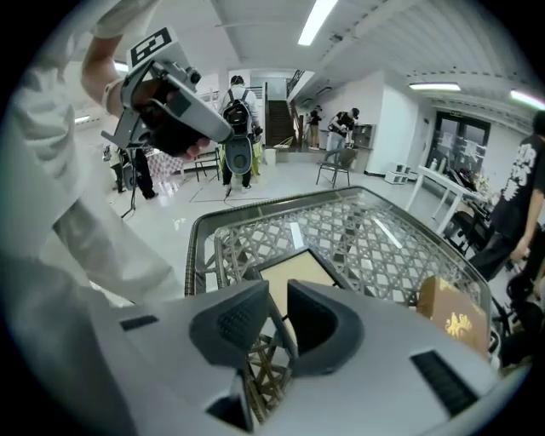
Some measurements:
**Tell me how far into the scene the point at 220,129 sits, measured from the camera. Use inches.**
Roughly 4.5 in

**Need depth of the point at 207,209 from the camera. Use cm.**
Roughly 153.2 cm

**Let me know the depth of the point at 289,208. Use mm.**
Roughly 358 mm

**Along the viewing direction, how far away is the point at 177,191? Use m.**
Roughly 2.047 m

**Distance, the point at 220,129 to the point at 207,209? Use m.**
Roughly 1.648 m

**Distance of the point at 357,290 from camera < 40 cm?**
Yes

